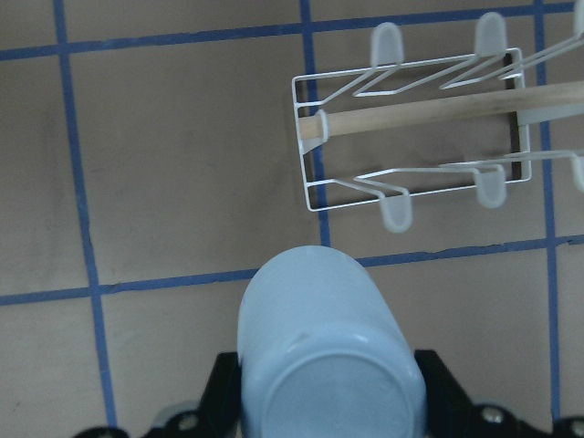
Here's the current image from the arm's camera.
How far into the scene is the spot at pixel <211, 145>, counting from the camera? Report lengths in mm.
About 427 millimeters
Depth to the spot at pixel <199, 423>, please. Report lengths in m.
About 0.108 meters
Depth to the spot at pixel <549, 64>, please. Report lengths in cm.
About 43.4 centimeters
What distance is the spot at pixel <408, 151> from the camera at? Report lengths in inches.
About 17.1 inches
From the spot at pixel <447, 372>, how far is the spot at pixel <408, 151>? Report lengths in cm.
About 33.2 centimeters
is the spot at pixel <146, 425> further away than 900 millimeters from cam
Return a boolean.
False
